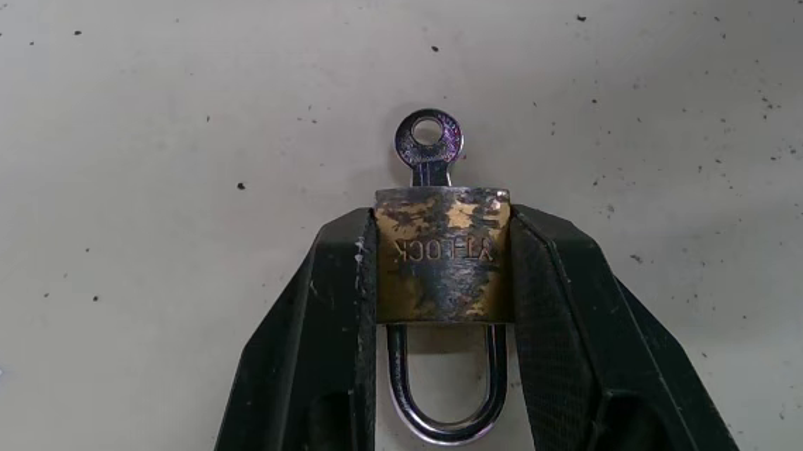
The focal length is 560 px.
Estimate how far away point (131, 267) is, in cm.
10.9
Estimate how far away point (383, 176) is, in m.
0.114
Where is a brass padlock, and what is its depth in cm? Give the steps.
Location: (441, 233)
Edges: (439, 111), (448, 444)
Size in the image = √((448 − 439)² + (444 − 111)²) = 333 px
True size ≈ 5.9 cm
Depth = focal length × true size / size in the image = 560 × 5.9 / 333 = 9.9 cm
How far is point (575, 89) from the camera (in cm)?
11.7
